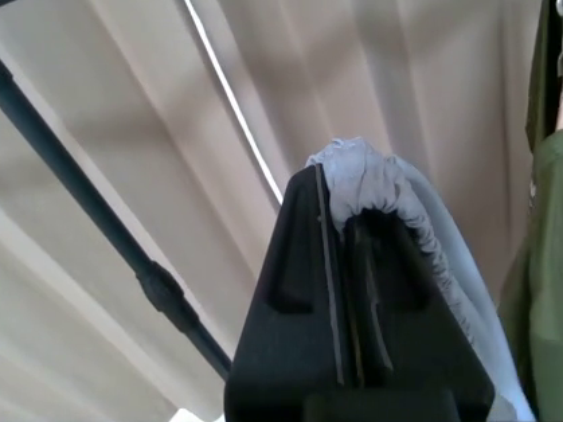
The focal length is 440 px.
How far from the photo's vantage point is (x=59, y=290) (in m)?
0.794

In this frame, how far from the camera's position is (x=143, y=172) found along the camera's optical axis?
24.49 inches

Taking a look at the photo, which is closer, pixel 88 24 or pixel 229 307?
pixel 88 24

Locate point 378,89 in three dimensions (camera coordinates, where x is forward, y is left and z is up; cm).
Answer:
(59.9, -13.5, 17.0)

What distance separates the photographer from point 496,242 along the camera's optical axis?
86.4 cm

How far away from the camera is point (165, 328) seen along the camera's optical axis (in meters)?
0.923

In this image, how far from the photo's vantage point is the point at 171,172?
0.639 meters

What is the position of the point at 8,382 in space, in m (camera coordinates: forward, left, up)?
(0.938, 0.571, -0.359)

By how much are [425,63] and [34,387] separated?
1012mm

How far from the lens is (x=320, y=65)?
1.809 ft

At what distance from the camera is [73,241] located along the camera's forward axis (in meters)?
0.716

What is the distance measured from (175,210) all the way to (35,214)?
0.679 ft

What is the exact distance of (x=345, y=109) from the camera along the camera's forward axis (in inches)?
23.92

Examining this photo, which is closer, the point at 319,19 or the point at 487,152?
the point at 319,19

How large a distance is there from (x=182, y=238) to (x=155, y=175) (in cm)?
12.3

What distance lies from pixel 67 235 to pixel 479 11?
2.230 feet

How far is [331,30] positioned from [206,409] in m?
1.022

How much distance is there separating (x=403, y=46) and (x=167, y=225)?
1.412 feet

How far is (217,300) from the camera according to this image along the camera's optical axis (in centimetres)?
81.7

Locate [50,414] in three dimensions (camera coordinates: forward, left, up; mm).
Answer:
(1052, 543, -479)

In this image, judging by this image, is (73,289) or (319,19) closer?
(319,19)
